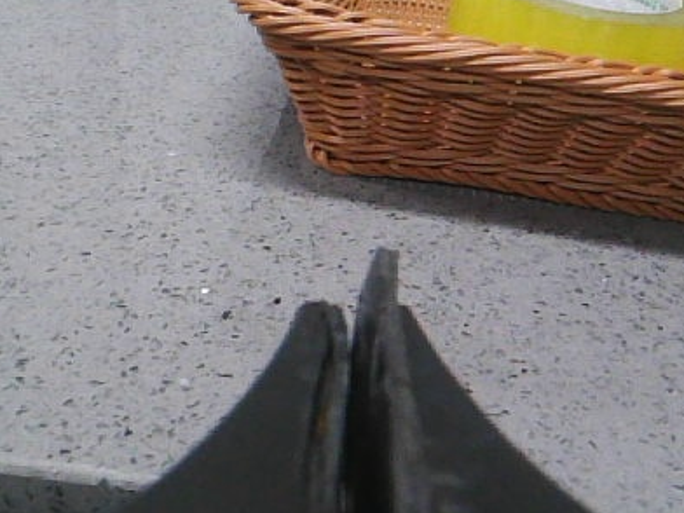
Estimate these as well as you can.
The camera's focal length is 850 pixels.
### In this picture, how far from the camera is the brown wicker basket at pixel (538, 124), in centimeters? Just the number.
27.9

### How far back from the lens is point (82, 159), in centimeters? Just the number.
30.6

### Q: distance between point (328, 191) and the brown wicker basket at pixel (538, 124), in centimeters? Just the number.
7.8

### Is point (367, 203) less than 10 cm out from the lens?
no

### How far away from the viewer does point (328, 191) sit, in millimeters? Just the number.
308

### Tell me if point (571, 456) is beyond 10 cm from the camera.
yes

